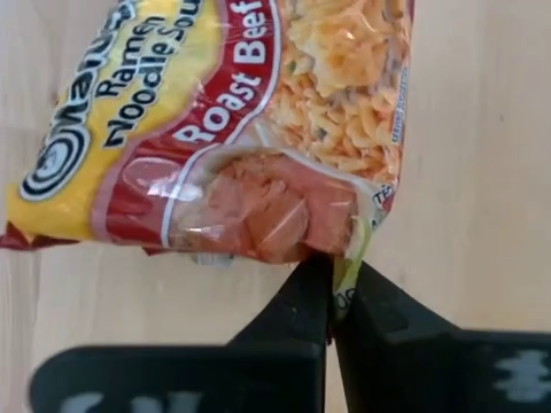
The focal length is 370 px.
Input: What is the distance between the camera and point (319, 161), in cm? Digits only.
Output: 8.3
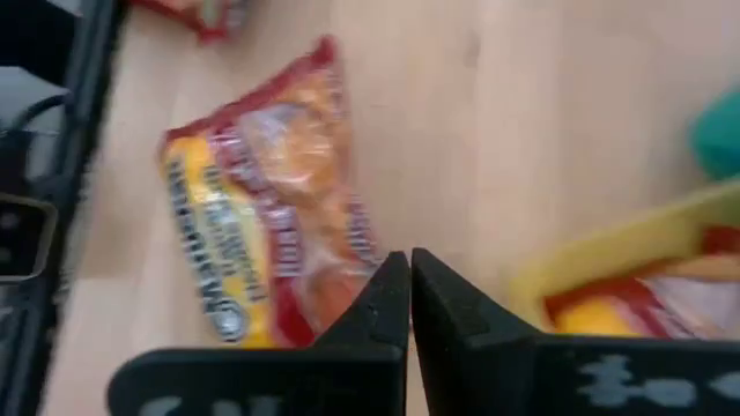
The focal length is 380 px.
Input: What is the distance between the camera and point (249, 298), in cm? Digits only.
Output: 16.0
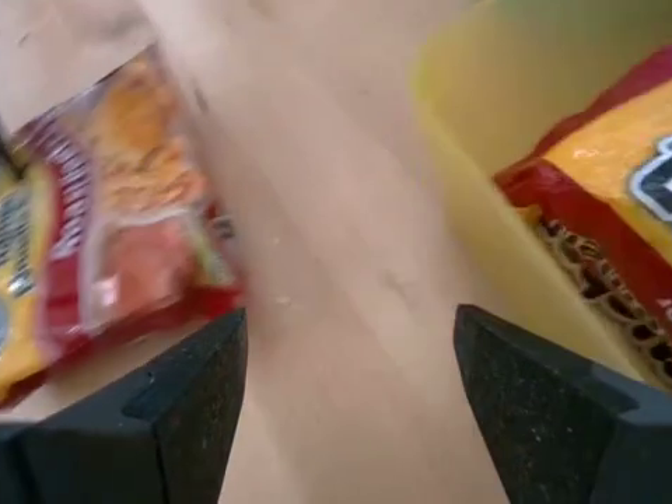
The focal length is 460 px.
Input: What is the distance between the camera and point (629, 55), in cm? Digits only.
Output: 16.8
